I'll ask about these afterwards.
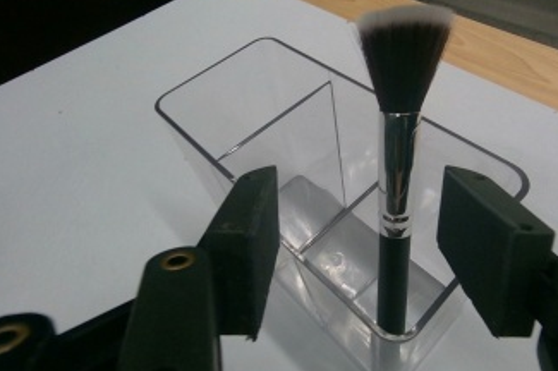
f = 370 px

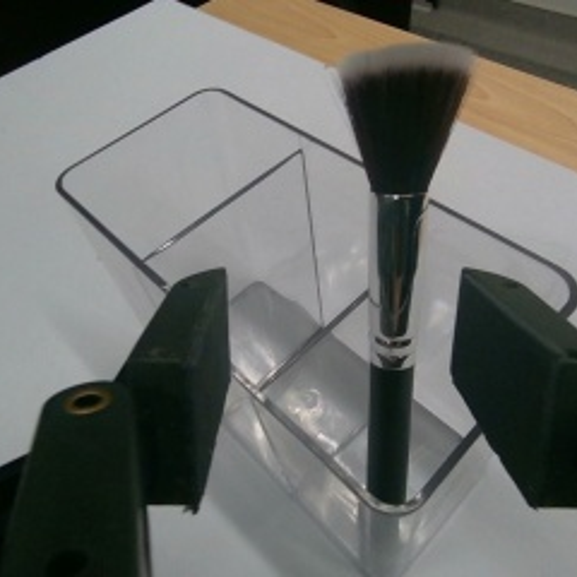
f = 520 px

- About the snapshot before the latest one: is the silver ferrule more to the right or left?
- right
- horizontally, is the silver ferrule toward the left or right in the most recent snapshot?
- right
